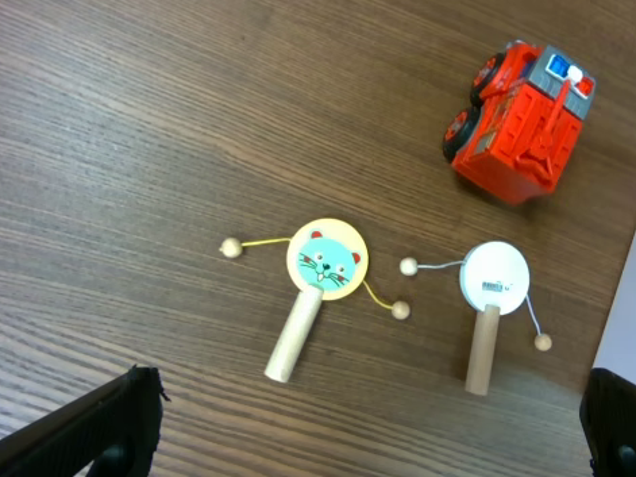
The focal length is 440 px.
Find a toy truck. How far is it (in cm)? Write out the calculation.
Position in the image: (511, 137)
Opposite edges: (484, 188), (558, 52)
Apparent size = √((558 − 484)² + (188 − 52)²) = 155 px
Real size ≈ 8.5 cm
Distance from the camera = focal length × real size / apparent size = 440 × 8.5 / 155 = 24.1 cm
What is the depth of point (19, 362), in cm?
23.6
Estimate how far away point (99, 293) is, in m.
0.246
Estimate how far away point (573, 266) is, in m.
0.320
